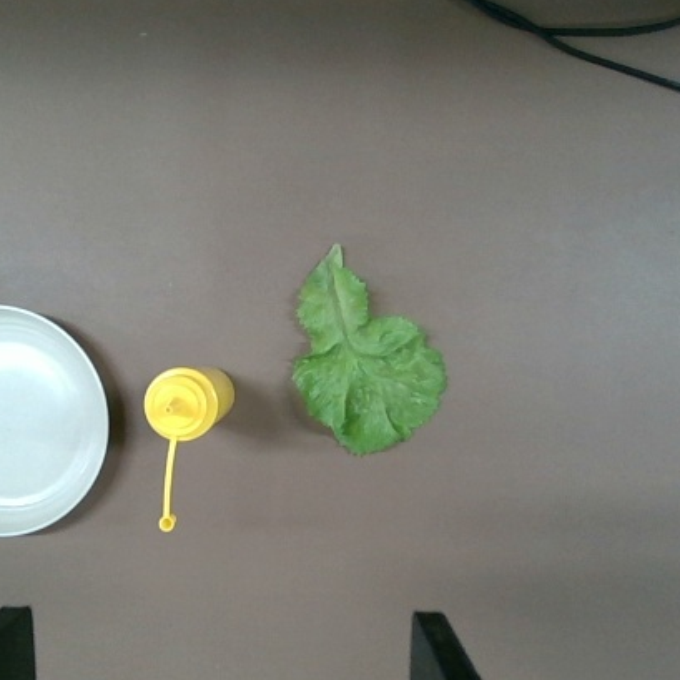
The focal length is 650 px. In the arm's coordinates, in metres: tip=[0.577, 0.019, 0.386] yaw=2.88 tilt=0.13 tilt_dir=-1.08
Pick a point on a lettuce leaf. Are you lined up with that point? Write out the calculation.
Lettuce leaf: pixel (368, 366)
Where the gripper would land: (293, 450)
Offset right in the image: about 0.063 m
Offset up in the image: about 0.071 m
Image right, in the arm's axes = (cos(yaw), sin(yaw)) = (cos(2.88), sin(2.88)) = (-0.966, 0.259)
Image up, in the arm's axes = (-sin(yaw), cos(yaw)) = (-0.259, -0.966)
Move = offset right * image right + offset up * image up = 0.063 * (-0.966, 0.259) + 0.071 * (-0.259, -0.966) = (-0.079, -0.052) m
New position = tip + move = (0.577, 0.019) + (-0.079, -0.052) = (0.498, -0.033) m
Distance to move = sqrt((-0.079)^2 + (-0.052)^2) = 0.095 m
Lined up (within 0.02 m)? 0.095 >= 0.02, so no
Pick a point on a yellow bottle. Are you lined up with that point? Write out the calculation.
Yellow bottle: pixel (188, 401)
Where the gripper would land: (293, 450)
Offset right in the image: about -0.059 m
Offset up in the image: about 0.049 m
Image right, in the arm's axes = (cos(yaw), sin(yaw)) = (cos(2.88), sin(2.88)) = (-0.966, 0.259)
Image up, in the arm's axes = (-sin(yaw), cos(yaw)) = (-0.259, -0.966)
Move = offset right * image right + offset up * image up = -0.059 * (-0.966, 0.259) + 0.049 * (-0.259, -0.966) = (0.044, -0.063) m
New position = tip + move = (0.577, 0.019) + (0.044, -0.063) = (0.621, -0.044) m
Distance to move = sqrt(0.044^2 + (-0.063)^2) = 0.077 m
Lined up (within 0.02 m)? 0.077 >= 0.02, so no
